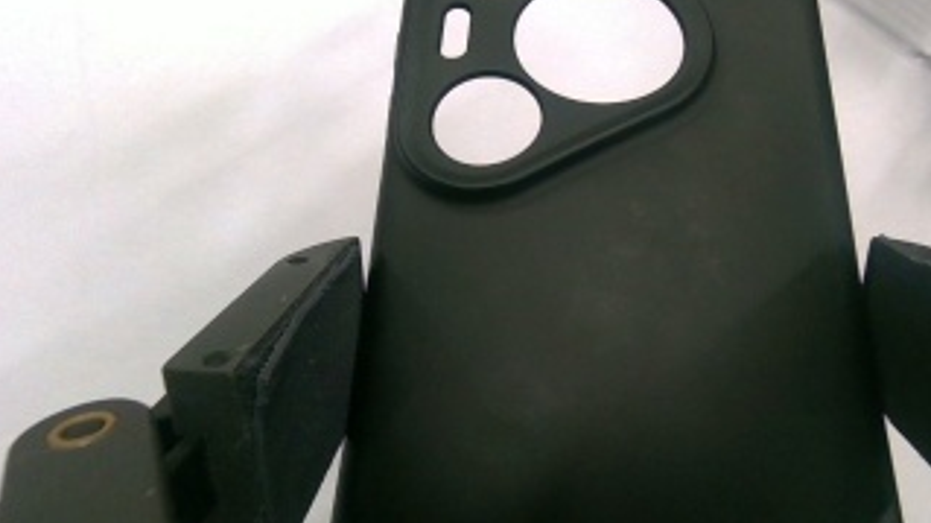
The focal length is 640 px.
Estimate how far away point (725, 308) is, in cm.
8.5
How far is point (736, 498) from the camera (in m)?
0.077
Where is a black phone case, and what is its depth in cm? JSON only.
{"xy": [617, 454], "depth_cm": 7.8}
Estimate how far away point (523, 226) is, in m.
0.088
